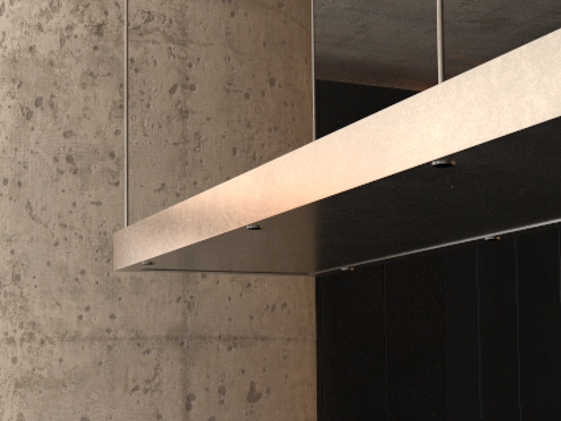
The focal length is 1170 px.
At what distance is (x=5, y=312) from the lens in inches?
126

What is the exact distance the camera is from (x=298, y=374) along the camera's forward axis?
3385mm

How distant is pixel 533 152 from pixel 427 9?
14.0 ft

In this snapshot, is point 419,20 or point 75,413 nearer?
point 75,413

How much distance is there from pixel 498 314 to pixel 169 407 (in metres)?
3.09

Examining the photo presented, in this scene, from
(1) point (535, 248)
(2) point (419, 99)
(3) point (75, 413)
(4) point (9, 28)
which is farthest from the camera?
(1) point (535, 248)

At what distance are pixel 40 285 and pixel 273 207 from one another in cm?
141

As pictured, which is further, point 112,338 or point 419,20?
point 419,20

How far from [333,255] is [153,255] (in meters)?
0.38

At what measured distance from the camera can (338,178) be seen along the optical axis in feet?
5.53

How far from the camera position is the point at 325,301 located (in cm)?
610

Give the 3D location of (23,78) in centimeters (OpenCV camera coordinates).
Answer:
(-68, -35, 326)

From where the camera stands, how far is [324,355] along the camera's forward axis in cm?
606

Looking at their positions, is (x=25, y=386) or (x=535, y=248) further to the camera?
(x=535, y=248)

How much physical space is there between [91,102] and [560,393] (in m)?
3.00

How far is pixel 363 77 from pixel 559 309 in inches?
80.1

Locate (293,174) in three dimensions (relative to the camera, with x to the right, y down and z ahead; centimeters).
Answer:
(2, -5, 184)

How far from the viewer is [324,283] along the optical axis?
6.11 metres

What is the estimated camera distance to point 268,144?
11.0 feet

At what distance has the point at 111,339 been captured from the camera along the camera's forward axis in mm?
3099

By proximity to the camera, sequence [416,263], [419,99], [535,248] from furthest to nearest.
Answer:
[416,263] → [535,248] → [419,99]

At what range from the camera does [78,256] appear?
10.3ft

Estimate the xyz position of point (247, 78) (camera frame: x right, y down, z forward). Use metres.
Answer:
(-0.09, -0.37, 3.33)
